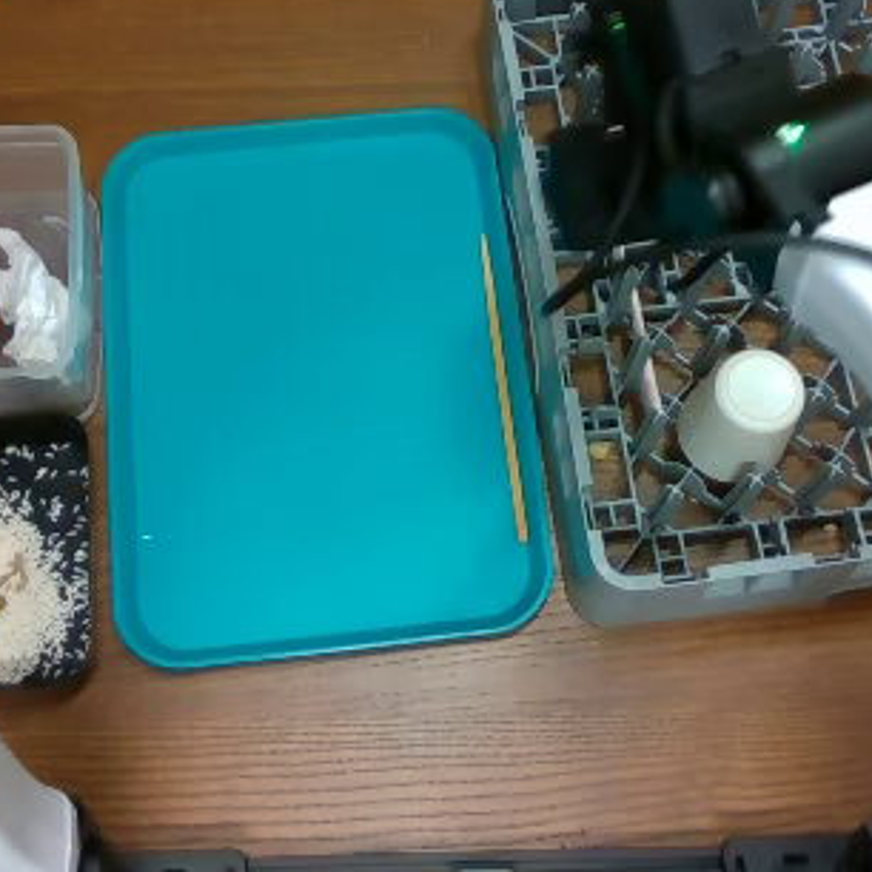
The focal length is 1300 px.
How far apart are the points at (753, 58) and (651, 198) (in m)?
0.099
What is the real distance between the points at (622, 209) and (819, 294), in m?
0.182
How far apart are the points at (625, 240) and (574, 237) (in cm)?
3.0
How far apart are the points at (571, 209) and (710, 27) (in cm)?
14.6
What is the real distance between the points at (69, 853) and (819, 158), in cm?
50.2
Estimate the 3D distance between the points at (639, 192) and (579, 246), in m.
0.054
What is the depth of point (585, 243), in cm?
69.4
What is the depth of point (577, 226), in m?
0.691
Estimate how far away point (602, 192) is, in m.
0.693
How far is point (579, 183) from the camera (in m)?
0.690
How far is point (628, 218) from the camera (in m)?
0.685
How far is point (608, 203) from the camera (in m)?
0.693
